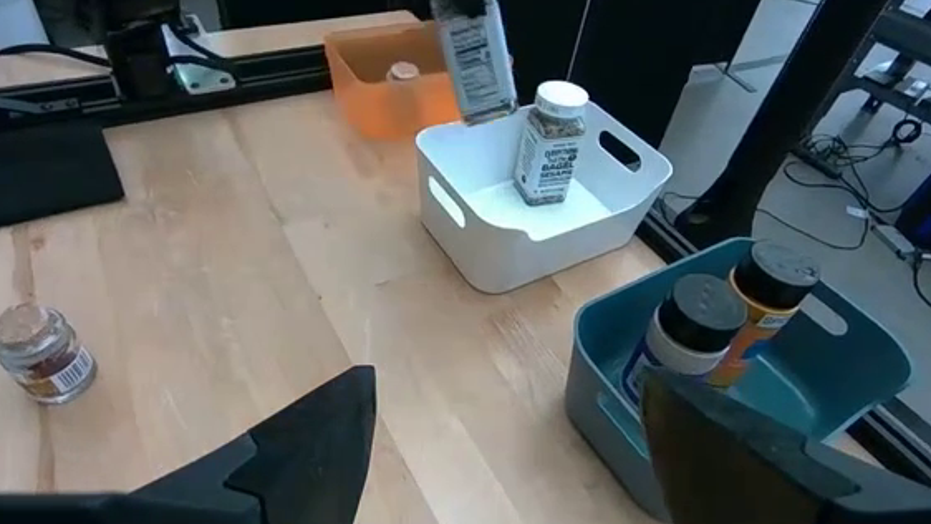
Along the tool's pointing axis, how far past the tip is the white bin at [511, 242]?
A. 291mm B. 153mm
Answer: A
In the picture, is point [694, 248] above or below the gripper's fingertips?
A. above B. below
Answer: A
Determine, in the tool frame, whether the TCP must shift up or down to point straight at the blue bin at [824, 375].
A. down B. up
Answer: A
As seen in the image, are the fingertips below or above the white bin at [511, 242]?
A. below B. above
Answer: A
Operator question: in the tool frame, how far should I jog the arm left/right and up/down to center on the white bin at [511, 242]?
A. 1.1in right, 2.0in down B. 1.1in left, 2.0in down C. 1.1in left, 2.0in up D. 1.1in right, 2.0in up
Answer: A
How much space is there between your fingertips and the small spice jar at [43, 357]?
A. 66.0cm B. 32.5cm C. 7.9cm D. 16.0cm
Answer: B
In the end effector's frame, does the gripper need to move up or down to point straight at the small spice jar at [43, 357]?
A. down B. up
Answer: A
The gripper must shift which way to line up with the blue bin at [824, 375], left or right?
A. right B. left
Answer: A
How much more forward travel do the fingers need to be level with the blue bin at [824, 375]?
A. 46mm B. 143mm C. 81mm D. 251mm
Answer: D
